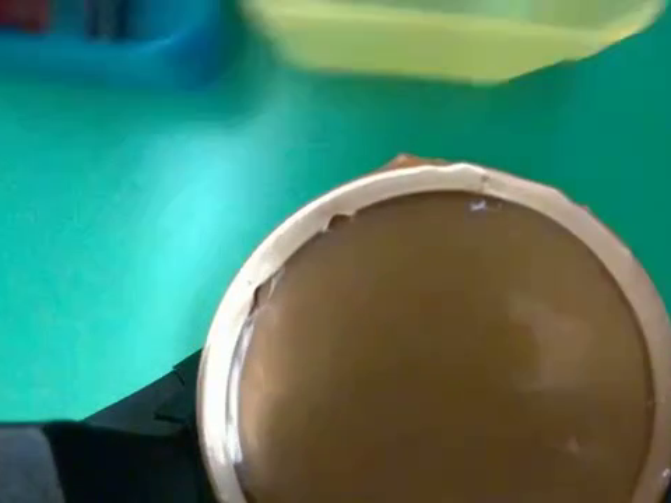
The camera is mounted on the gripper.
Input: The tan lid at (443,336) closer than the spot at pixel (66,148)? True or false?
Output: True
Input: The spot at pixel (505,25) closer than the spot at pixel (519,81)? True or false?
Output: True
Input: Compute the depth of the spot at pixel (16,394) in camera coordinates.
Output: ~18.9 cm
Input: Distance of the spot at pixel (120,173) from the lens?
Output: ~18.6 cm
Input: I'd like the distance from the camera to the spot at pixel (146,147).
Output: ~18.6 cm
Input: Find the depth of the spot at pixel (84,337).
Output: ~18.9 cm
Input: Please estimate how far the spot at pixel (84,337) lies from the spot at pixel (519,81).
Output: ~21.6 cm
